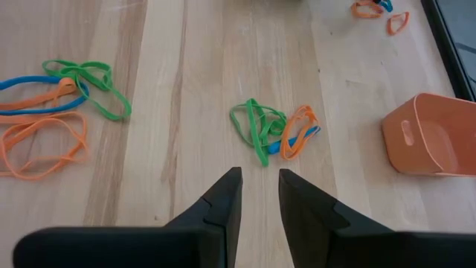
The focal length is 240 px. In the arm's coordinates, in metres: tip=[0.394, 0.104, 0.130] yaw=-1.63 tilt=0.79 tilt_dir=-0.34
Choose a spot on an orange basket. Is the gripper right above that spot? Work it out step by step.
Orange basket: at (428, 127)
Spot straight below the gripper: (211, 206)
Offset right in the image ≈ 0.336 m
Offset up in the image ≈ 0.128 m
Image right, in the arm's axes = (cos(yaw), sin(yaw)) = (cos(-1.63), sin(-1.63)) = (-0.059, -0.998)
Image up, in the arm's axes = (-sin(yaw), cos(yaw)) = (0.998, -0.059)
Move = offset right * image right + offset up * image up = 0.336 * (-0.059, -0.998) + 0.128 * (0.998, -0.059) = (0.108, -0.343) m
New position = tip + move = (0.394, 0.104) + (0.108, -0.343) = (0.502, -0.239) m
Length of the move = sqrt(0.108^2 + (-0.343)^2) = 0.360 m
Lined up (within 0.02 m)? 0.360 >= 0.02, so no
